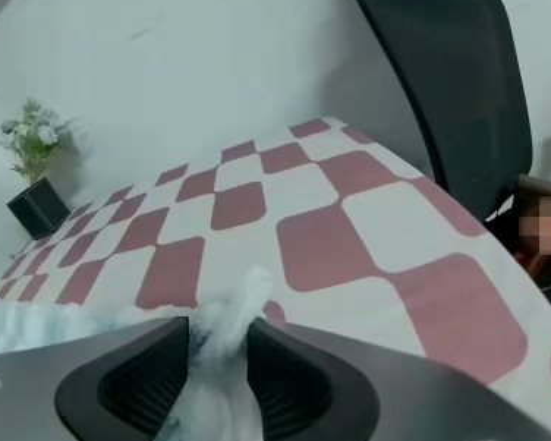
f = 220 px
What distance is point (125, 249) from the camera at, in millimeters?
It's about 236 mm away.
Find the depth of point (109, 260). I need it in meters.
Around 0.225 m.
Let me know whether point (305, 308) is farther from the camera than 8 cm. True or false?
True.
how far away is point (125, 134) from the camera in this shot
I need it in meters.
0.397 m.
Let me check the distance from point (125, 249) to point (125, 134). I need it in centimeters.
Estimated: 32.2 cm.
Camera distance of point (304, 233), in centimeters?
Roughly 19.6 cm from the viewpoint.
